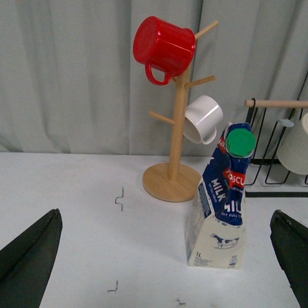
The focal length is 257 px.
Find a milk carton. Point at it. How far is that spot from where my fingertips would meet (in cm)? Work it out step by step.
Where the fingertips would meet: pixel (160, 212), depth: about 10.2 cm
Milk carton: pixel (221, 205), depth: about 30.3 cm
Ahead = object depth - fingertip depth = 30.3 - 10.2 = 20.1 cm
Right of the fingertips: about 9.0 cm
Down from the fingertips: about 3.5 cm
Distance = sqrt(ahead^2 + right^2 + down^2) = sqrt(20.1^2 + 9.0^2 + 3.5^2) = 22.3 cm
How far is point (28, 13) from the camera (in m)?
0.445
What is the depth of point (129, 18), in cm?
45.4
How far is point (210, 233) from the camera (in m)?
0.320
